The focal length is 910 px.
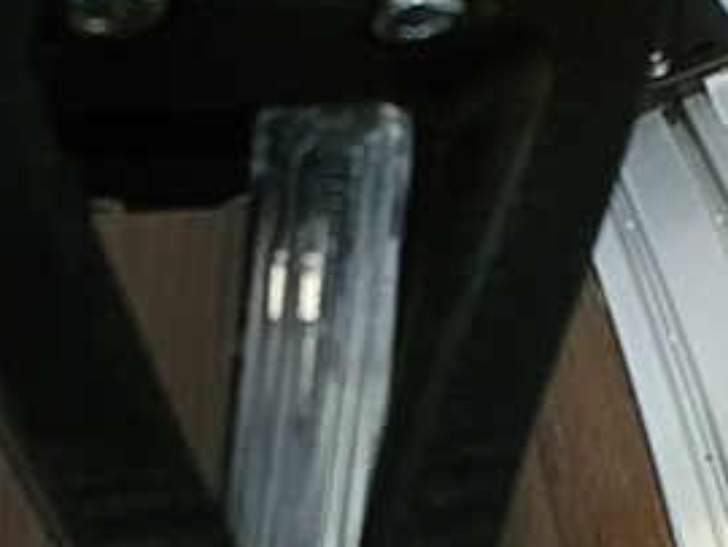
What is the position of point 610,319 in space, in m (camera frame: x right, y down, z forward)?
(0.074, 0.013, 0.266)

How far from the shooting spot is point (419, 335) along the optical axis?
0.225ft

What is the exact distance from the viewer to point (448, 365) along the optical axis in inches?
2.60

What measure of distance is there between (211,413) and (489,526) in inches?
10.29

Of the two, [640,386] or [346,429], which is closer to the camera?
[346,429]

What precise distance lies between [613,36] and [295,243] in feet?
0.10

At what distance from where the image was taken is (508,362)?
68mm

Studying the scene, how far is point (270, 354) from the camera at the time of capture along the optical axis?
7.0cm

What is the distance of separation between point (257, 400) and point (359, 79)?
0.03m

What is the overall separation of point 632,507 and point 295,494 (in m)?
0.18

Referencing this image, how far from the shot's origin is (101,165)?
0.276 feet

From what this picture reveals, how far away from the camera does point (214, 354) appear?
0.34 metres

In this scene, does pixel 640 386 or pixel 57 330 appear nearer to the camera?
pixel 57 330

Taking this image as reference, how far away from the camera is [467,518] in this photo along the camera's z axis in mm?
67

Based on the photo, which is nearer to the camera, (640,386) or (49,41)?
(49,41)

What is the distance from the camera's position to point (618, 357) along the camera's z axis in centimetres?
25.6

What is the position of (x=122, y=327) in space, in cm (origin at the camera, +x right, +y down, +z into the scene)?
(-1.5, 0.3, 5.5)

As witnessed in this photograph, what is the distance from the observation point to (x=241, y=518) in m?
0.07

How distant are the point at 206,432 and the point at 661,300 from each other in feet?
0.53

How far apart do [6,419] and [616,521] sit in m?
0.20

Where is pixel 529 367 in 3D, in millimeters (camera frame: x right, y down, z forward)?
(13, 7, 69)
